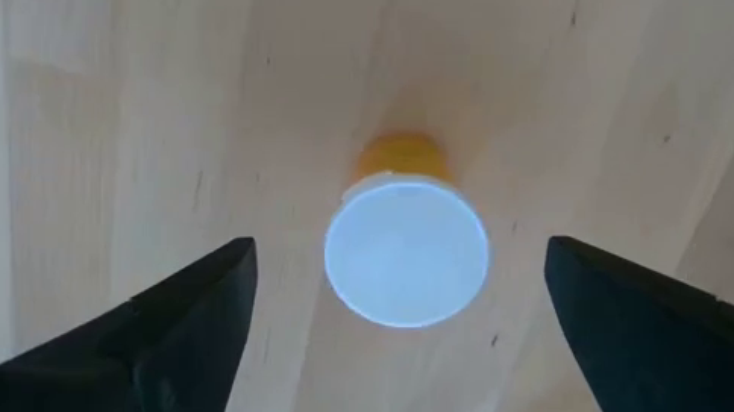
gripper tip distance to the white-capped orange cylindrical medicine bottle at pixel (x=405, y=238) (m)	0.024
